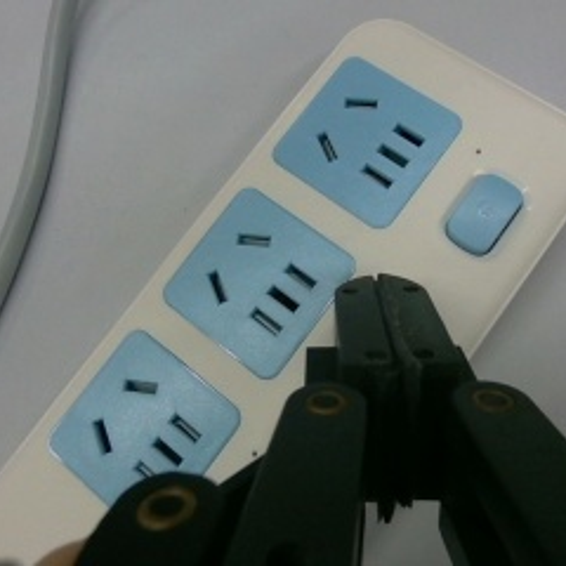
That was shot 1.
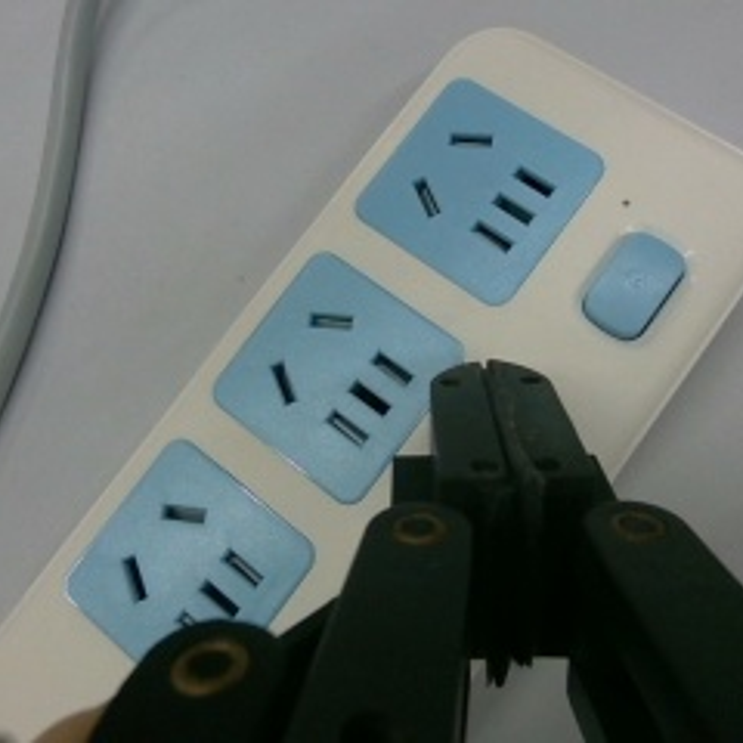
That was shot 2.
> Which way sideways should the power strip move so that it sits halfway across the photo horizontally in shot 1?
left
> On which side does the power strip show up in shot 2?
right
